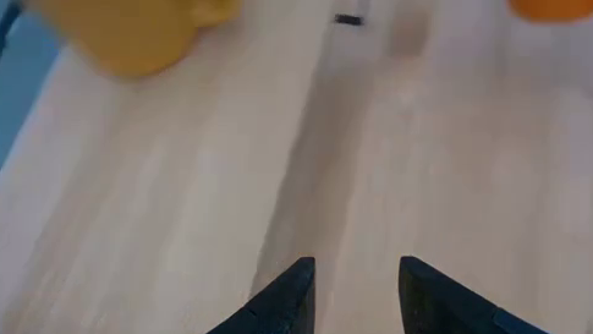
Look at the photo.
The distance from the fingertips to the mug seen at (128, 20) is 22.5 centimeters.
